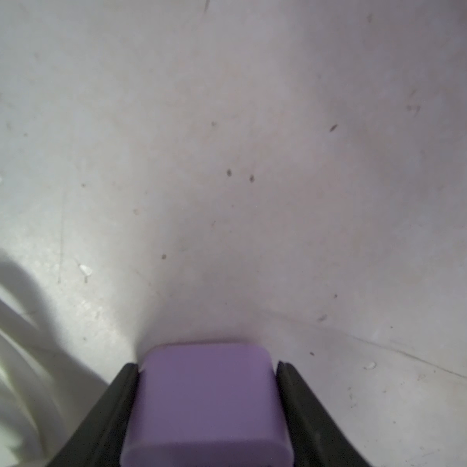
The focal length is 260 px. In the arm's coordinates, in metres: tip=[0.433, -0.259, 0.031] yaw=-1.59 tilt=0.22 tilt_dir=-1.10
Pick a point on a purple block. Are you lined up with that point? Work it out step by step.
Purple block: pixel (206, 417)
Going straight down, the gripper lands at: (211, 378)
Offset right in the picture ~ -0.005 m
Offset up in the picture ~ 0.007 m, ignoring height (the point only appears below the landing spot because of the viewpoint)
Picture right, in the arm's axes = (cos(yaw), sin(yaw)) = (cos(-1.59), sin(-1.59)) = (-0.019, -1.000)
Picture up, in the arm's axes = (-sin(yaw), cos(yaw)) = (1.000, -0.019)
Move = offset right * picture right + offset up * picture up = -0.005 * (-0.019, -1.000) + 0.007 * (1.000, -0.019) = (0.007, 0.005) m
New position = tip + move = (0.433, -0.259) + (0.007, 0.005) = (0.440, -0.254) m
Distance to move = sqrt(0.007**2 + 0.005**2) = 0.009 m
Lined up (within 0.02 m)? 0.009 < 0.02, so yes
